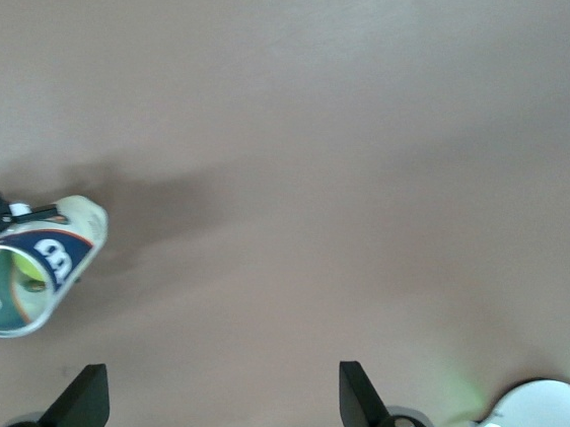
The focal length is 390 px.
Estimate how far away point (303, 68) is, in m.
0.454
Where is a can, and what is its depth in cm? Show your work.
Position in the image: (2, 288)
Edge pixels: (7, 228), (54, 309)
Span in the image = sqrt((54 - 7)^2 + (309 - 228)^2) = 94 px
True span ≈ 7.7 cm
Depth = focal length * true span / span in the image = 390 * 7.7 / 94 = 31.9 cm
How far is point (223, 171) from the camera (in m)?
0.485
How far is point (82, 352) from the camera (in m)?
0.552
